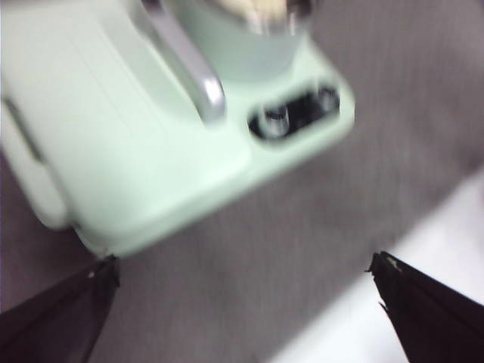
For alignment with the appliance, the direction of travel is left.
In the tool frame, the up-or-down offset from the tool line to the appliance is 0.2 centimeters up.
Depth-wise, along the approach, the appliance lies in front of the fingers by 18.9 centimeters.
